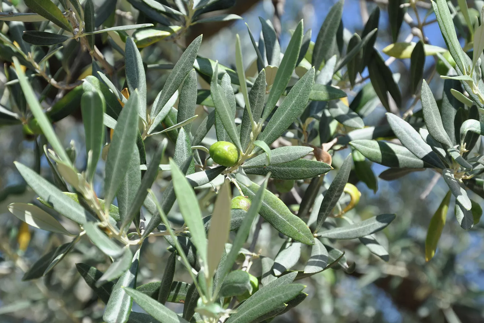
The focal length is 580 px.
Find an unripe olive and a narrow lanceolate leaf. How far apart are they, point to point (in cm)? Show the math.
Unripe olive: pixel (254, 288), depth ≈ 36.4 cm
Narrow lanceolate leaf: pixel (244, 231), depth ≈ 24.7 cm
Offset in the image plane ≈ 5.1 cm
Depth offset = 36.4 - 24.7 = 11.7 cm
Total distance = √(offset in the image plane² + depth offset²) = √(5.1² + 11.7²) = 12.8 cm
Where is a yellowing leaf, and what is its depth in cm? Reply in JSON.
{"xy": [436, 227], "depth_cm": 40.8}
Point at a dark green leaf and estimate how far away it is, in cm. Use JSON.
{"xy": [121, 148], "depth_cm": 26.7}
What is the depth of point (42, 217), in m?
0.310
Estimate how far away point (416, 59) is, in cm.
43.2
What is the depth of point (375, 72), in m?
0.446
